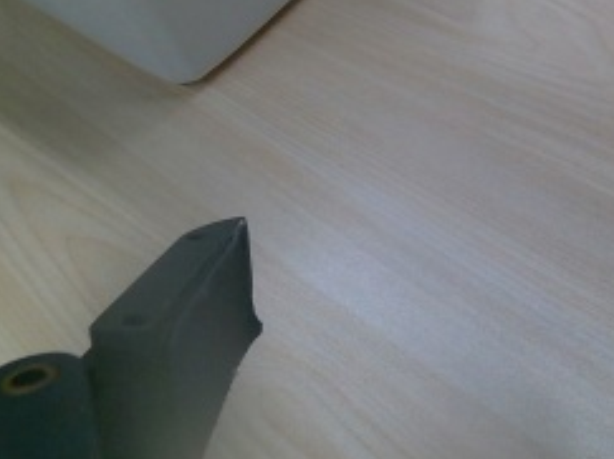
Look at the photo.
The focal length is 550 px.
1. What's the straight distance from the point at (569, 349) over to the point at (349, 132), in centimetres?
~10.6cm
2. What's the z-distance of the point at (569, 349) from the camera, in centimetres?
~14.9cm
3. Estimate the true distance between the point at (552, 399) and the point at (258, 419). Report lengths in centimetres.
~8.3cm
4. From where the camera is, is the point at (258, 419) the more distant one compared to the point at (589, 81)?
no
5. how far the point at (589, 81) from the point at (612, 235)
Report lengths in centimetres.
~6.4cm
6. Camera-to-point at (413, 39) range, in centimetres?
~21.6cm
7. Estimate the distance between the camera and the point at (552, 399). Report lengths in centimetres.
~14.5cm
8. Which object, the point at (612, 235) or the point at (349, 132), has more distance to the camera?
the point at (349, 132)
